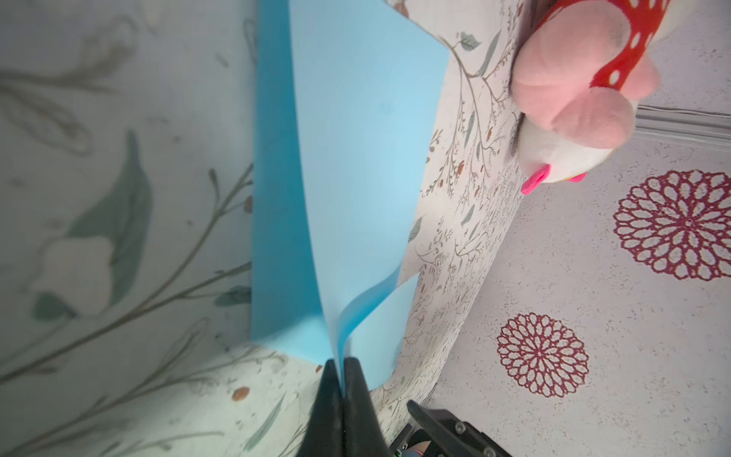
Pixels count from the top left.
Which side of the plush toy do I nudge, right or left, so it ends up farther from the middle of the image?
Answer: left
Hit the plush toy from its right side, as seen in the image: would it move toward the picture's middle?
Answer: yes
